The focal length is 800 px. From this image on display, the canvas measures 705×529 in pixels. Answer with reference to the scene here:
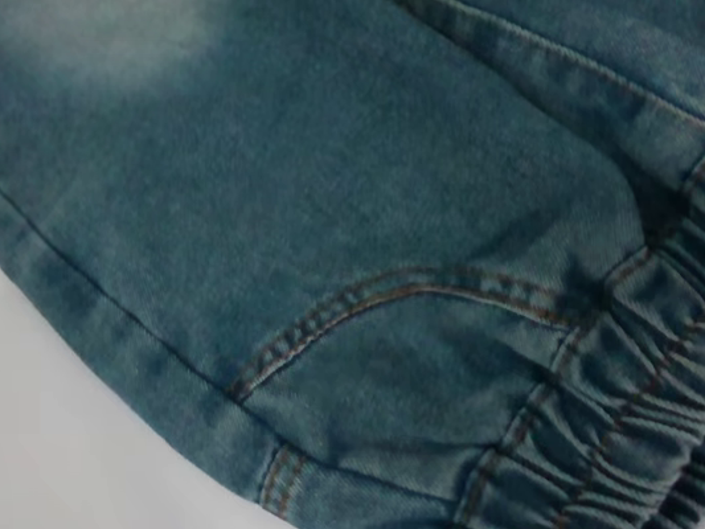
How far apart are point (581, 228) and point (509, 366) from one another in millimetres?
47

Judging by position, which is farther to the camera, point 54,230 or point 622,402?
point 54,230

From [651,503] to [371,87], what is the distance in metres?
0.162

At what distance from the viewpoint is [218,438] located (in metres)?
0.258

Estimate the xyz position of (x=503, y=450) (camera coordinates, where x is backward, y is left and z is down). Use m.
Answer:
(-0.230, -0.043, 0.053)

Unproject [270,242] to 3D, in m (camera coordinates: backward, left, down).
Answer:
(-0.279, 0.029, -0.008)

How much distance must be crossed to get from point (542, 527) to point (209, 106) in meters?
0.189

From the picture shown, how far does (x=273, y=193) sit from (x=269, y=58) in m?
0.057

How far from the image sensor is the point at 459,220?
257 millimetres

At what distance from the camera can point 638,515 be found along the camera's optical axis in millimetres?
214

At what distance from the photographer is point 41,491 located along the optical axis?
0.268m

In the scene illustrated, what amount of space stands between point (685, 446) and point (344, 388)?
0.098 metres

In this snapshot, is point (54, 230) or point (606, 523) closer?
point (606, 523)

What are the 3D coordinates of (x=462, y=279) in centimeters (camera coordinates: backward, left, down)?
(-25.1, -3.4, 0.5)

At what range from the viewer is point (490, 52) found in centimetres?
27.1

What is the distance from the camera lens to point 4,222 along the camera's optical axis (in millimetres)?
318

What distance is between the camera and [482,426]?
235mm

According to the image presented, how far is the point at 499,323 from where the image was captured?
24.3 cm

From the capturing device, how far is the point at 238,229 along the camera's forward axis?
285 mm

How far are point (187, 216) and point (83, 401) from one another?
74 millimetres
